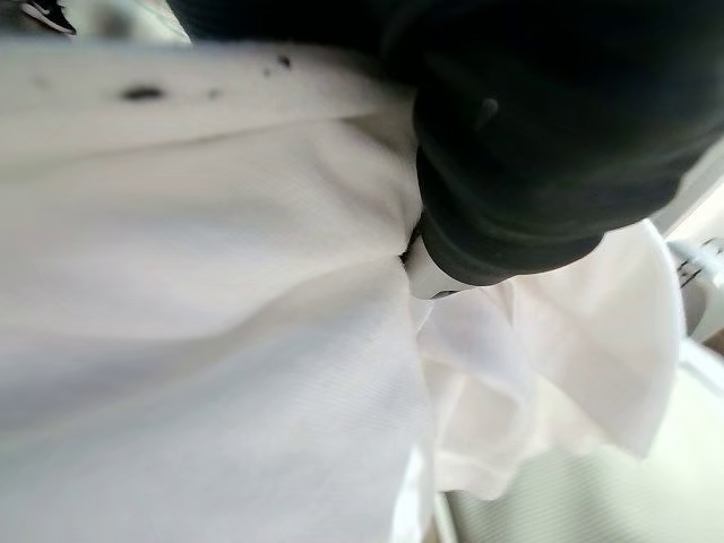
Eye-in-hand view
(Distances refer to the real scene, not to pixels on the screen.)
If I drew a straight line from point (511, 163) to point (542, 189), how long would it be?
0.9 centimeters
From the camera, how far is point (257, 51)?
7.4 centimeters
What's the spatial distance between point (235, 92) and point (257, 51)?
0.9 centimeters
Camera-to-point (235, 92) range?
7.7 centimeters
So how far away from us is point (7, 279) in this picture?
7.8 centimeters
